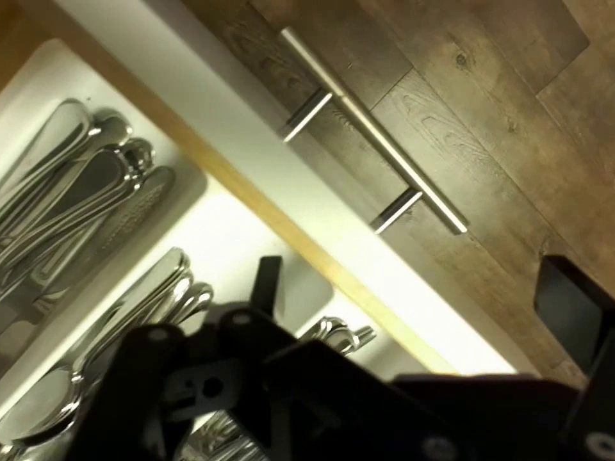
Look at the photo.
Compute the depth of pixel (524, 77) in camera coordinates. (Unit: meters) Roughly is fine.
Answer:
1.00 m
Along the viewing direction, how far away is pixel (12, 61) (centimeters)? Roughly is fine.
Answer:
22 cm
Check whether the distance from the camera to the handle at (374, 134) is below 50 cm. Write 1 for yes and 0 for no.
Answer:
1
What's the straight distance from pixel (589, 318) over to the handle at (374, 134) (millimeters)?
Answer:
179 mm
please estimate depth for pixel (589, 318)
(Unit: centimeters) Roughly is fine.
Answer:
13 cm
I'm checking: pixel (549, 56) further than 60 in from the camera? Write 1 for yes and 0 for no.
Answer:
0
